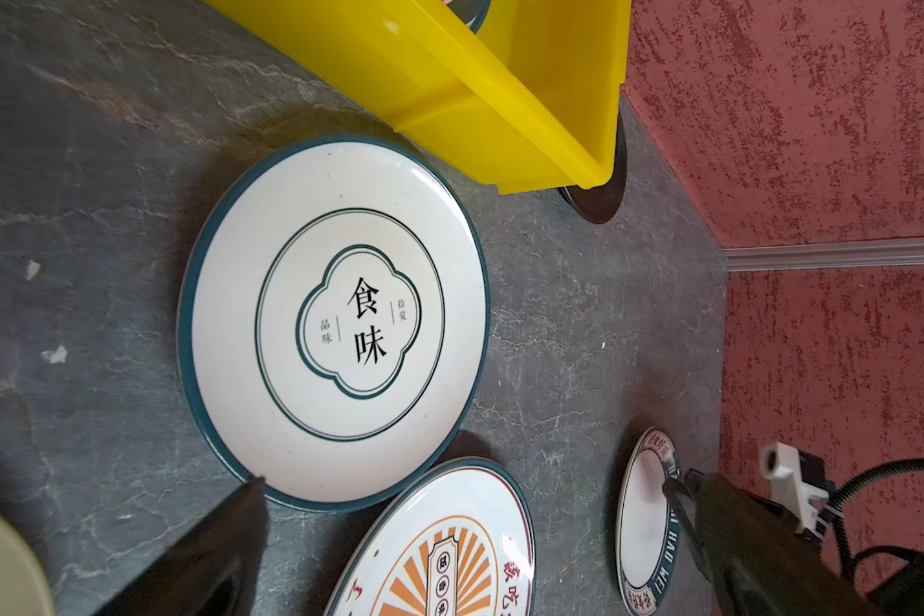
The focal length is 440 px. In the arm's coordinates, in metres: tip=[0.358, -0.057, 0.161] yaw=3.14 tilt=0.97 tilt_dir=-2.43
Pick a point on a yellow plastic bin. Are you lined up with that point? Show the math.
Yellow plastic bin: at (502, 98)
Where the gripper would land, going straight down: (235, 408)
Error right in the picture ≈ 0.078 m
Error up in the picture ≈ 0.128 m
Picture right, in the arm's axes = (cos(yaw), sin(yaw)) = (cos(3.14), sin(3.14)) = (-1.000, 0.002)
Picture up, in the arm's axes = (-sin(yaw), cos(yaw)) = (-0.002, -1.000)
Move = error right × picture right + error up × picture up = 0.078 × (-1.000, 0.002) + 0.128 × (-0.002, -1.000) = (-0.078, -0.128) m
New position = tip + move = (0.358, -0.057) + (-0.078, -0.128) = (0.280, -0.185) m
Length of the move = √((-0.078)² + (-0.128)²) = 0.150 m
Lined up (within 0.02 m)? 0.150 ≥ 0.02, so no
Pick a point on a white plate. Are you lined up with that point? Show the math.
White plate: at (334, 318)
Where the gripper would land, going straight down: (235, 408)
Error right in the picture ≈ 0.049 m
Error up in the picture ≈ 0.034 m
Picture right, in the arm's axes = (cos(yaw), sin(yaw)) = (cos(3.14), sin(3.14)) = (-1.000, 0.002)
Picture up, in the arm's axes = (-sin(yaw), cos(yaw)) = (-0.002, -1.000)
Move = error right × picture right + error up × picture up = 0.049 × (-1.000, 0.002) + 0.034 × (-0.002, -1.000) = (-0.049, -0.034) m
New position = tip + move = (0.358, -0.057) + (-0.049, -0.034) = (0.309, -0.091) m
Length of the move = √((-0.049)² + (-0.034)²) = 0.060 m
Lined up (within 0.02 m)? 0.060 ≥ 0.02, so no
